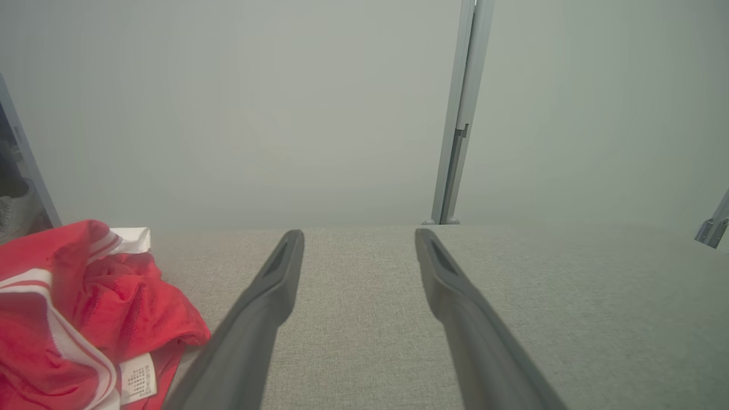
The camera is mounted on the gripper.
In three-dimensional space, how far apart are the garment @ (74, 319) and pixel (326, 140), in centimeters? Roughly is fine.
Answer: The distance is about 53 cm.
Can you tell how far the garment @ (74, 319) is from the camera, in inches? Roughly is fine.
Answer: Somewhere near 7 in.
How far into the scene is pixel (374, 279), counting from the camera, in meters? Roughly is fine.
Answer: Close to 0.33 m.
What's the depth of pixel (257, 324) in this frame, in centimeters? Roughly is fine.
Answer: Depth: 7 cm.
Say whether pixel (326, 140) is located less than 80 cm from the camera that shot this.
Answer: Yes.
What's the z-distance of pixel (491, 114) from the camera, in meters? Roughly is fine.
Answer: It's 0.69 m away.
